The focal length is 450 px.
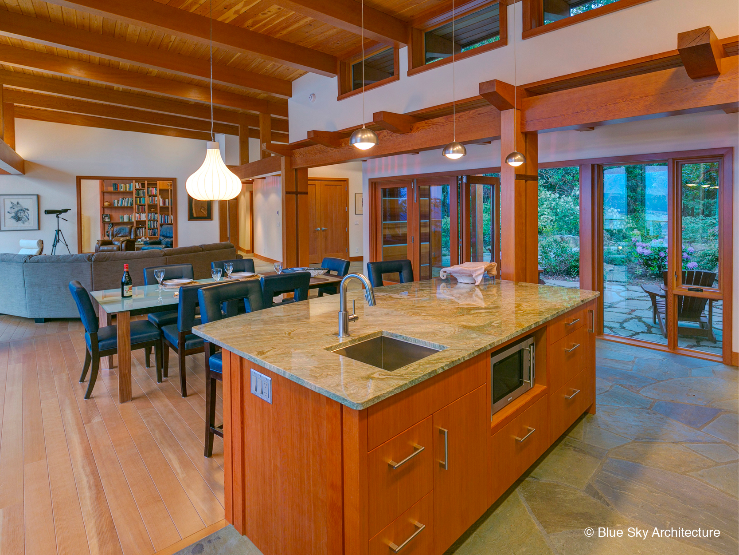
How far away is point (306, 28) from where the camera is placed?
15.9 feet

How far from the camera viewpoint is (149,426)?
9.77ft

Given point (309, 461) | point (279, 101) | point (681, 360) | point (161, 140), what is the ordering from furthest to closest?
1. point (161, 140)
2. point (279, 101)
3. point (681, 360)
4. point (309, 461)

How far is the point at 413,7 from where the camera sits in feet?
14.5

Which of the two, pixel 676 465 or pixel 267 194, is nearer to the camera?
pixel 676 465

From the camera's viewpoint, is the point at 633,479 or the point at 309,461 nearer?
the point at 309,461

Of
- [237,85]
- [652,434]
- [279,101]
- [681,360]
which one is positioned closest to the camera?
[652,434]

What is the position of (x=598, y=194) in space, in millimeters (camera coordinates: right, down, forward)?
(2549, -925, 4953)

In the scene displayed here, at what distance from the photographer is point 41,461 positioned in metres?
2.55

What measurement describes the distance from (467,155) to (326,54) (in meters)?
2.29

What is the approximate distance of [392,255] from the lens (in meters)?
7.61

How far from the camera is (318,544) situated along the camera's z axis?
1495mm

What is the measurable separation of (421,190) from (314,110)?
6.61ft

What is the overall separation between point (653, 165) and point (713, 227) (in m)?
0.83

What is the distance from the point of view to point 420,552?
5.20 feet

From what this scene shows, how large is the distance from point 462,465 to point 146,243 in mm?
11288

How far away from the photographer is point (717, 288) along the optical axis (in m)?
4.18

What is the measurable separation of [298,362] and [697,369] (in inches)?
159

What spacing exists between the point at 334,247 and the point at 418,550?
10.4 m

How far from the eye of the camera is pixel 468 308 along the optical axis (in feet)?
8.64

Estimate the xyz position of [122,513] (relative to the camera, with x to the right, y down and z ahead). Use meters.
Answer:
(-1.17, 1.12, 2.11)

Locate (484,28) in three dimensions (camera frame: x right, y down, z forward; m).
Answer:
(1.12, -2.42, 4.32)

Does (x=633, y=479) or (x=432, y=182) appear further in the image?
(x=432, y=182)
